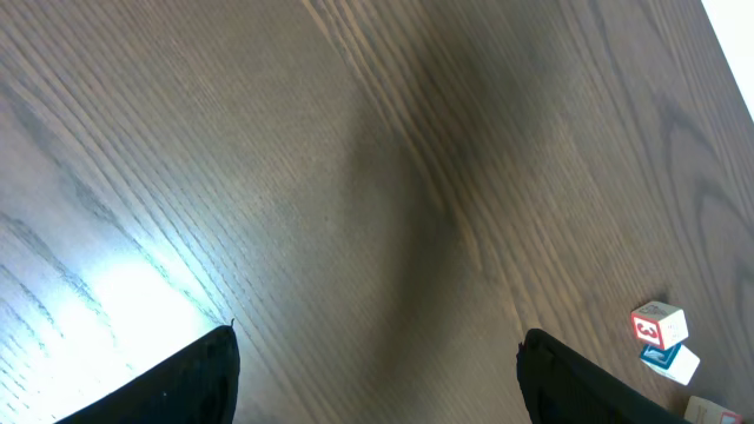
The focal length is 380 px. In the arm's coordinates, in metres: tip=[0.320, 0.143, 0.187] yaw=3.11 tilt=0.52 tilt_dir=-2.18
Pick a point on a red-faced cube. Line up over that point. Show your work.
Red-faced cube: pixel (657, 318)
Where the gripper would land: (299, 250)
Gap right in the image ~ 0.324 m
Gap up in the image ~ -0.070 m
Image right, in the arm's axes = (cos(yaw), sin(yaw)) = (cos(3.11), sin(3.11)) = (-1.000, 0.032)
Image up, in the arm's axes = (-sin(yaw), cos(yaw)) = (-0.032, -1.000)
Move = gap right * image right + gap up * image up = 0.324 * (-1.000, 0.032) + (-0.070) * (-0.032, -1.000) = (-0.322, 0.080) m
Target = tip + move = (0.320, 0.143) + (-0.322, 0.080) = (-0.002, 0.223) m
Distance to move = sqrt((-0.322)**2 + 0.080**2) = 0.332 m
Lined up before the move (within 0.02 m)? 0.332 >= 0.02, so no
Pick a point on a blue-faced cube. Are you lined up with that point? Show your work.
Blue-faced cube: pixel (674, 363)
Where the gripper would land: (299, 250)
Gap right in the image ~ 0.341 m
Gap up in the image ~ -0.111 m
Image right, in the arm's axes = (cos(yaw), sin(yaw)) = (cos(3.11), sin(3.11)) = (-1.000, 0.032)
Image up, in the arm's axes = (-sin(yaw), cos(yaw)) = (-0.032, -1.000)
Move = gap right * image right + gap up * image up = 0.341 * (-1.000, 0.032) + (-0.111) * (-0.032, -1.000) = (-0.337, 0.122) m
Target = tip + move = (0.320, 0.143) + (-0.337, 0.122) = (-0.017, 0.265) m
Distance to move = sqrt((-0.337)**2 + 0.122**2) = 0.358 m
Lined up (within 0.02 m)? 0.358 >= 0.02, so no
